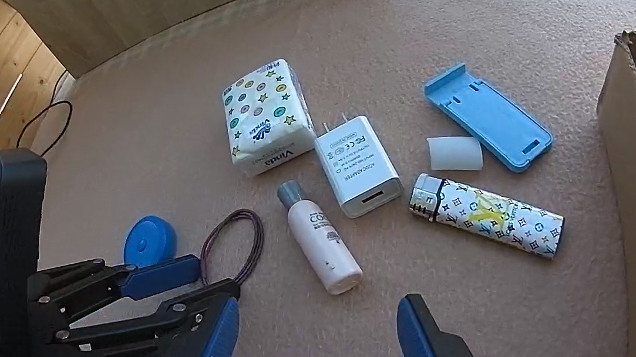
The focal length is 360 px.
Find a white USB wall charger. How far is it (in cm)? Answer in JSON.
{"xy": [357, 165], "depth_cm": 19.0}
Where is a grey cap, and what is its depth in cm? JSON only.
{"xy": [288, 191], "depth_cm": 21.0}
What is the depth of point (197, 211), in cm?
25.7
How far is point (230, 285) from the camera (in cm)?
20.6
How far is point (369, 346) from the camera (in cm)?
17.3
